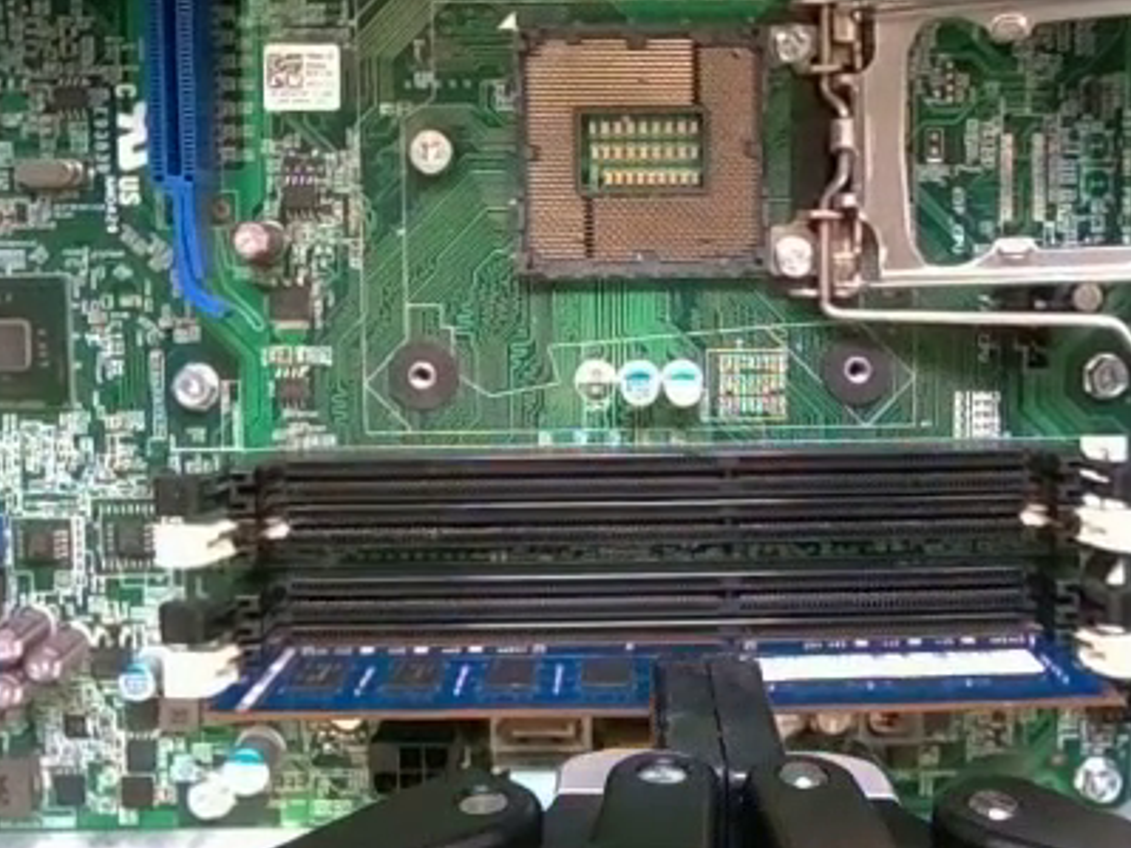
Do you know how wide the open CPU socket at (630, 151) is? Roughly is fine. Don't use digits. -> forty millimetres
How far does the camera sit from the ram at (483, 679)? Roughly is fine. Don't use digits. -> one hundred seventy-six millimetres
